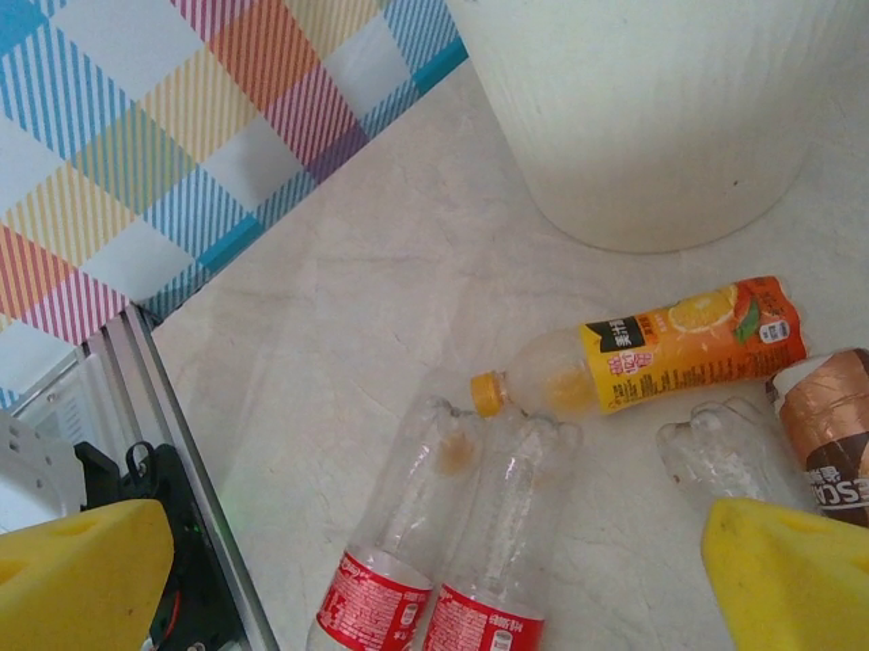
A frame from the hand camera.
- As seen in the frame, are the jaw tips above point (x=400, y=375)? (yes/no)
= No.
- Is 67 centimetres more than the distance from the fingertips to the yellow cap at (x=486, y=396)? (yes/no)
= Yes.
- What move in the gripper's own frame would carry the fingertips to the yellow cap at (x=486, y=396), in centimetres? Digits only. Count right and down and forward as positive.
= 3.7, 13.2, 24.0
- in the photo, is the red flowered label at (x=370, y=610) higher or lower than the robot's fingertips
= Lower.
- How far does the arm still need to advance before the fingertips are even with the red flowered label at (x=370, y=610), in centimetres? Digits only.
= 14.3
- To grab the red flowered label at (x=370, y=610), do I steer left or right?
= left
